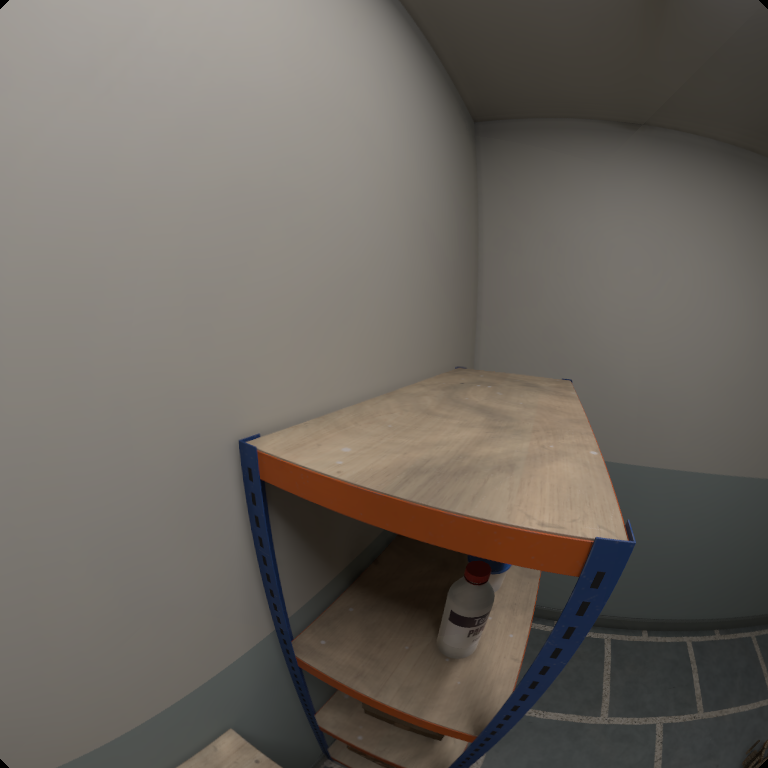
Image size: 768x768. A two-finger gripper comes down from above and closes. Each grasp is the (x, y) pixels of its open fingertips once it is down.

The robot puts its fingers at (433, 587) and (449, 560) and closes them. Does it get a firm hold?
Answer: No

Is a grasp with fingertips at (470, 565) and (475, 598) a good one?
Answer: Yes

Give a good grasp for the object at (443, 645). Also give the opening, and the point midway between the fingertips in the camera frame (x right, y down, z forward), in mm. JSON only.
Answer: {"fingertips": [[455, 576], [492, 575]], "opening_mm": 67, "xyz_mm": [158, 336, 483]}

